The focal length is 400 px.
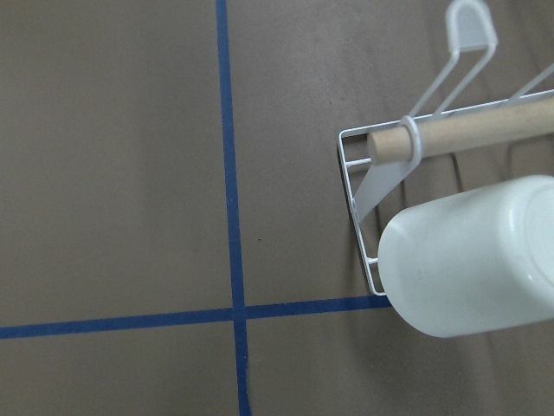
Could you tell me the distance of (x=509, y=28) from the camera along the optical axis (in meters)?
0.340

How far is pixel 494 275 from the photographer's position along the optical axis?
158mm

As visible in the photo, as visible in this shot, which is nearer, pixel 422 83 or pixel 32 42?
pixel 422 83

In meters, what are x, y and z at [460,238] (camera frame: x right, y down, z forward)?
(0.078, 0.014, 0.170)

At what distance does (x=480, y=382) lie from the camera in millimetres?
295

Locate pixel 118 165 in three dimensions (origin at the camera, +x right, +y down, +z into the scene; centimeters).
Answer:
(-13.8, -3.5, 34.6)

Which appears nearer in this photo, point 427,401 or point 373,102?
point 427,401

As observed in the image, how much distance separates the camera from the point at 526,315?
16.0 cm

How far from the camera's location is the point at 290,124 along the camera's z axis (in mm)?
341

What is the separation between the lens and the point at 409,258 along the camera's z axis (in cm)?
19.3

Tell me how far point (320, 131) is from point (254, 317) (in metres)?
0.162

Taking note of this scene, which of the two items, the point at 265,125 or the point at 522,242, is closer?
the point at 522,242

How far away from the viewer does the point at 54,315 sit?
0.329 meters

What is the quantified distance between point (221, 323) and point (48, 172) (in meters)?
0.201

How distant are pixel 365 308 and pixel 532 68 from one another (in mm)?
242

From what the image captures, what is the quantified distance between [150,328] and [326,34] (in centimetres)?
29.0

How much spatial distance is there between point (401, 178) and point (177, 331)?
226mm

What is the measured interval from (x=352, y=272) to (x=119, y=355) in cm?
19.7

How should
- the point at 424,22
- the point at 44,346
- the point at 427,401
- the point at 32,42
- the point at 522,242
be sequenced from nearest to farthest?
1. the point at 522,242
2. the point at 427,401
3. the point at 44,346
4. the point at 424,22
5. the point at 32,42

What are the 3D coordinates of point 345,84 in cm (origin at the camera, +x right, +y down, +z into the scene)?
(5.8, -10.4, 34.3)

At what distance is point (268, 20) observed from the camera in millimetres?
359

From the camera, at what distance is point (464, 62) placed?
1.108 ft

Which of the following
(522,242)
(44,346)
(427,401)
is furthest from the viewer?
(44,346)
